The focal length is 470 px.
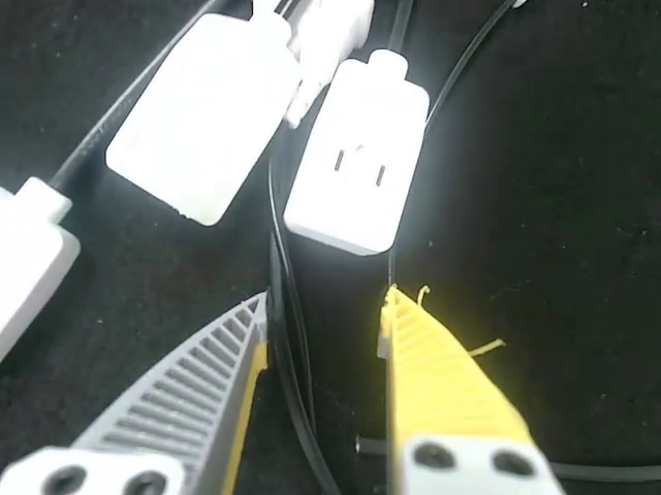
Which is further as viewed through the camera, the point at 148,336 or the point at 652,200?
the point at 652,200

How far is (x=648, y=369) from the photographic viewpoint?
0.532 feet

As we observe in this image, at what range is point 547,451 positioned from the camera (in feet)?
0.51

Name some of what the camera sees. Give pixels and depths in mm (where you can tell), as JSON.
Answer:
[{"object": "white socket block", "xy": [356, 170], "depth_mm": 129}, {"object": "thin black cord", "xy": [286, 368]}]

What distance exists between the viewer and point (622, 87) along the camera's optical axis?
6.60 inches

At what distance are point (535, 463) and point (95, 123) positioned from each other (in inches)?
5.45

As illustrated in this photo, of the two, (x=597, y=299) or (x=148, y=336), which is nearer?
(x=148, y=336)

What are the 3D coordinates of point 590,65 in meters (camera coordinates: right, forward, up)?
(0.096, 0.166, 0.062)

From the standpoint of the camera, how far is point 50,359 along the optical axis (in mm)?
134

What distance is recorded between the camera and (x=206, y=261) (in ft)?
0.47

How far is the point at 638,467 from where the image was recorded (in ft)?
0.52

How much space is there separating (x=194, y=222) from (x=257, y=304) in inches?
1.47

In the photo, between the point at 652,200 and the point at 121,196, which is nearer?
the point at 121,196

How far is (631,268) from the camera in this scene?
0.536ft

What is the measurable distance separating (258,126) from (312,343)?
6.6cm

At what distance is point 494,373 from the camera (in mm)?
153

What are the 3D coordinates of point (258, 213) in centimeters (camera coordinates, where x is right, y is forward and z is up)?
(-1.9, 14.5, 0.8)

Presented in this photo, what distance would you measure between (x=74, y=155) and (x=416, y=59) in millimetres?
110
